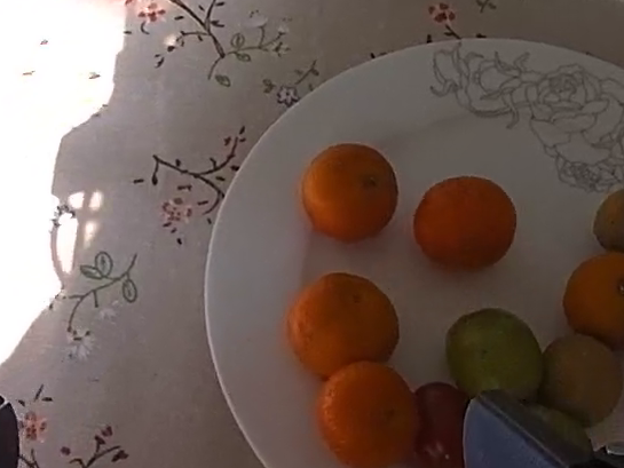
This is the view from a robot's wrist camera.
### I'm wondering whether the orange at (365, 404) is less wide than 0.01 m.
No

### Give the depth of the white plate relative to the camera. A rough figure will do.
About 0.30 m

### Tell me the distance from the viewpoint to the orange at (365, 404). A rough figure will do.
About 0.22 m

